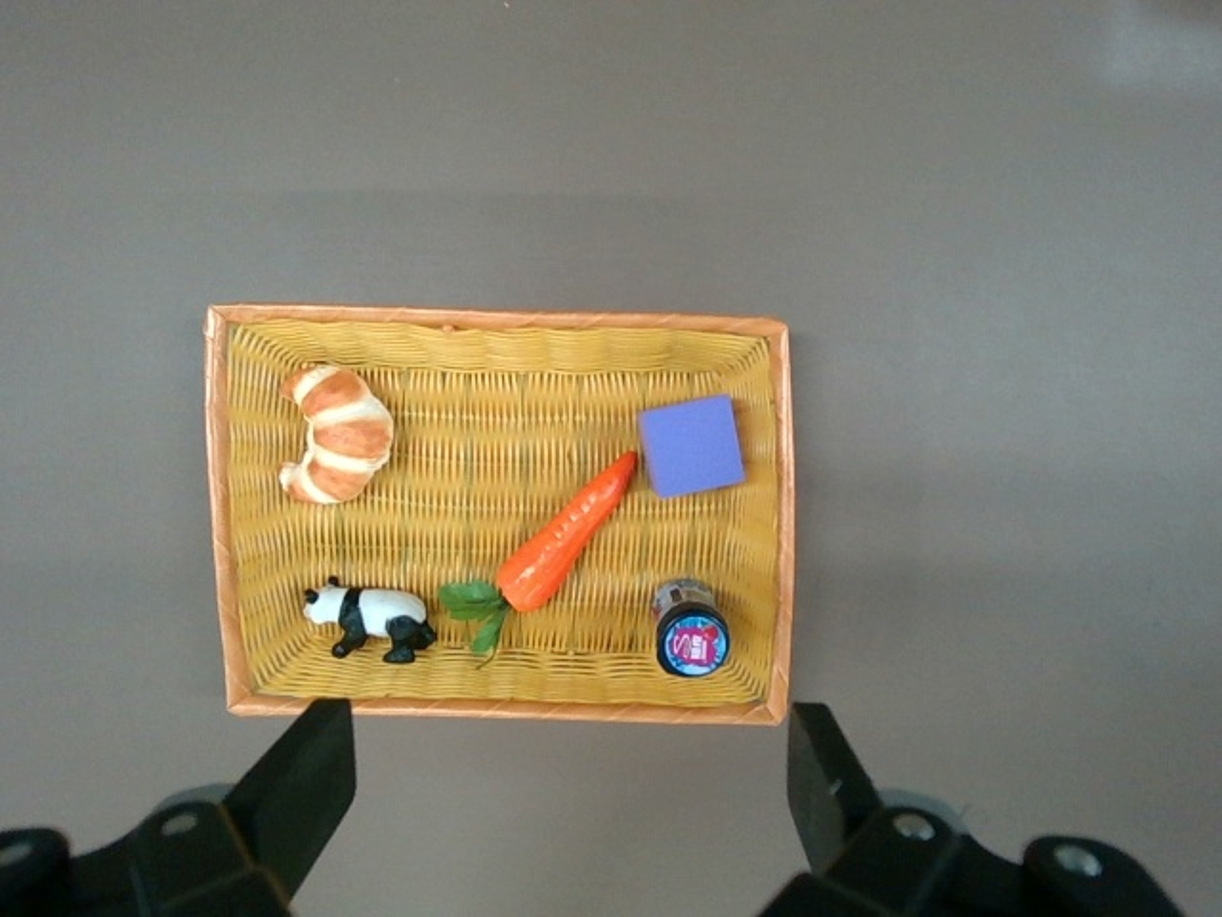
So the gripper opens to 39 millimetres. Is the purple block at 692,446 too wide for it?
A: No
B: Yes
B
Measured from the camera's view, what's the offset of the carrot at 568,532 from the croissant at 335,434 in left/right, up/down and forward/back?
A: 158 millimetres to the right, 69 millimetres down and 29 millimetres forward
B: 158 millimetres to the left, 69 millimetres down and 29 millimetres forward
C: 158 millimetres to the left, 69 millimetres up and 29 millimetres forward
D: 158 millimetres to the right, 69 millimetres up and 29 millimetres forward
A
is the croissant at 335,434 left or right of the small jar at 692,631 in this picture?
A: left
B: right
A
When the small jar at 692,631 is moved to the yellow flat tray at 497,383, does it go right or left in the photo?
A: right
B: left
B
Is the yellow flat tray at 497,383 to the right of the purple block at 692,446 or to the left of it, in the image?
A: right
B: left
B
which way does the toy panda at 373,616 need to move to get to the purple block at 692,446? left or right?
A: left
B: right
B
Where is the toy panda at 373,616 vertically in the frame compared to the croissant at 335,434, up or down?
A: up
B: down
B
